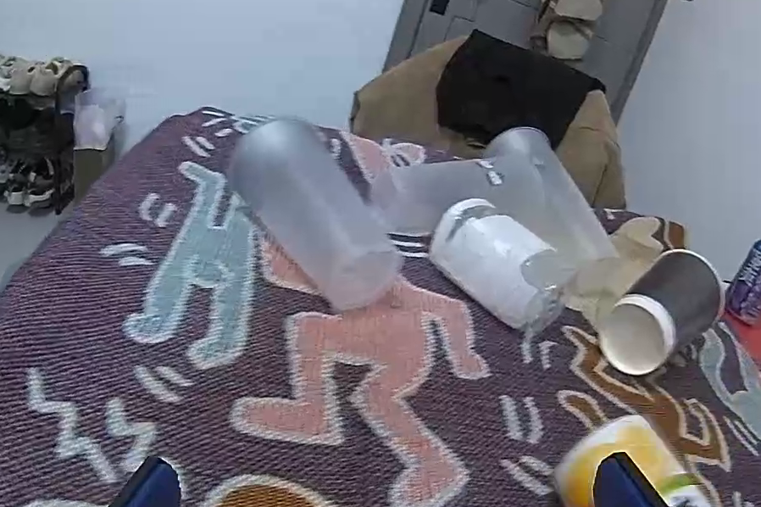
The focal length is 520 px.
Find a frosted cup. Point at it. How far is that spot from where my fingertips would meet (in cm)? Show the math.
Where the fingertips would meet: pixel (383, 450), depth ≈ 13.1 cm
Frosted cup: pixel (288, 178), depth ≈ 36.6 cm
Forward = object depth − fingertip depth = 36.6 − 13.1 = 23.5 cm
Right of the fingertips ≈ -7.0 cm
Down from the fingertips ≈ -13.4 cm
Straight-line distance = √(forward² + right² + down²) = √(23.5² + (-7.0)² + (-13.4)²) = 27.9 cm
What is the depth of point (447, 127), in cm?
106.7
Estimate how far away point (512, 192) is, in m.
0.477
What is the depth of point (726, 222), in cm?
120.6
